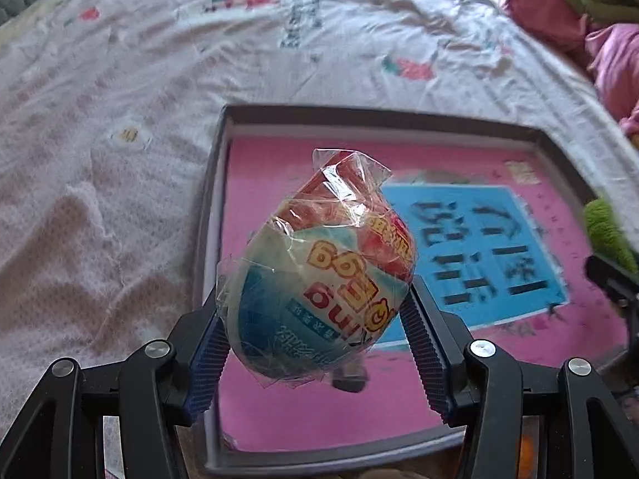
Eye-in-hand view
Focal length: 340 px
Query: Estimate the snack bag seen at (321,279)'s real width, not how big it looks in the image. Give it in millimetres.
Result: 43
